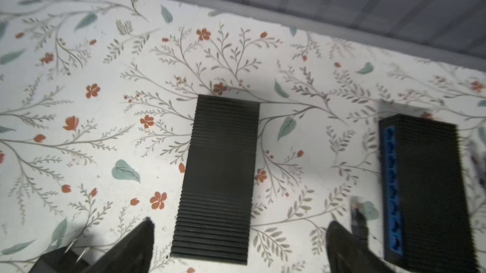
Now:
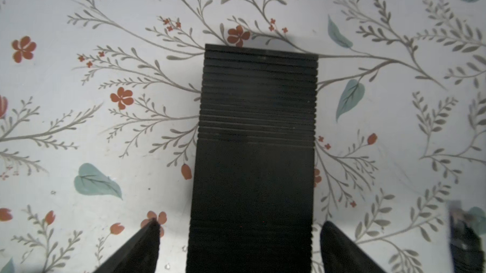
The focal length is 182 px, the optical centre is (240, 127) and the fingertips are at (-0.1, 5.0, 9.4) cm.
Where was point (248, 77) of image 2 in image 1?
[220, 113]
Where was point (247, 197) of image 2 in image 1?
[214, 181]
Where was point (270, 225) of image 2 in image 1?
[227, 198]
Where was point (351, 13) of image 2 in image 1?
[289, 78]
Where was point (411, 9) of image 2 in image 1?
[326, 77]
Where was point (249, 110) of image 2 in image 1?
[220, 131]
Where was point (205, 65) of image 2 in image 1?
[197, 104]
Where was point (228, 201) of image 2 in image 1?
[203, 183]
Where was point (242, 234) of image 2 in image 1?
[210, 204]
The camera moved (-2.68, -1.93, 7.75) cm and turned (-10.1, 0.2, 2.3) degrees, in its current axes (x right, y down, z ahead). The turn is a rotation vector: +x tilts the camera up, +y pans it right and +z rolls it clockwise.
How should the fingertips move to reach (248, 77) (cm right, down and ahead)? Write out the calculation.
Same point in image 1: (220, 113)
Lens distortion: small
Corrected for the turn = (220, 113) rotated by (10.1, -0.2, -2.3) degrees = (218, 81)
Parallax in x = 218 - 248 = -30 px
Pixels from centre = 218 - 240 = -22 px
Depth = (focal length * move right - pixels from centre * move ahead) / parallax = (182 * (-2.68) - (-22) * 7.75) / (-30) = (-487.76 - (-170.5)) / (-30) = -317.26 / (-30) = 10.6 cm
Right of the camera: about 0.4 cm
Down from the camera: about -2.7 cm
Offset = (right, down, depth) - fingertips = (0.4, -2.7, 10.6) - (-0.1, 5.0, 9.4) = (0.5, -7.7, 1.2) cm
Would closing now pinch that exact spot? no
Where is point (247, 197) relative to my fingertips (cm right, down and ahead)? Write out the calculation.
Same point in image 1: (214, 181)
Lens distortion: small
Corrected for the turn = (214, 181) rotated by (10.1, -0.2, -2.3) degrees = (216, 148)
Parallax in y = 148 - 197 = -49 px
Pixels from centre = 148 - 127 = 21 px
Depth = (focal length * move down - pixels from centre * move ahead) / parallax = (182 * (-1.93) - 21 * 7.75) / (-49) = (-351.26 - 162.75) / (-49) = -514.01 / (-49) = 10.5 cm
Right of the camera: about 0.4 cm
Down from the camera: about 3.8 cm
Offset = (right, down, depth) - fingertips = (0.4, 3.8, 10.5) - (-0.1, 5.0, 9.4) = (0.5, -1.2, 1.1) cm
Would closing now pinch that exact spot? no
